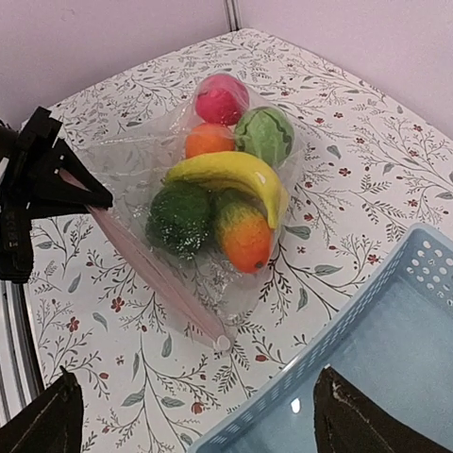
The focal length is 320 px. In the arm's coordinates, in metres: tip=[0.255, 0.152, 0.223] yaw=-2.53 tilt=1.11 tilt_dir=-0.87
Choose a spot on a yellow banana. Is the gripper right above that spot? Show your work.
Yellow banana: pixel (243, 172)
Going straight down, the gripper lands at: (233, 413)
Gap right in the image ~ 0.030 m
Gap up in the image ~ 0.244 m
Image right, in the arm's axes = (cos(yaw), sin(yaw)) = (cos(-2.53), sin(-2.53)) = (-0.819, -0.574)
Image up, in the arm's axes = (-sin(yaw), cos(yaw)) = (0.574, -0.819)
Move = gap right * image right + gap up * image up = 0.030 * (-0.819, -0.574) + 0.244 * (0.574, -0.819) = (0.115, -0.217) m
New position = tip + move = (0.255, 0.152) + (0.115, -0.217) = (0.370, -0.065) m
Length of the move = sqrt(0.115**2 + (-0.217)**2) = 0.246 m
Lined up (within 0.02 m)? 0.246 >= 0.02, so no
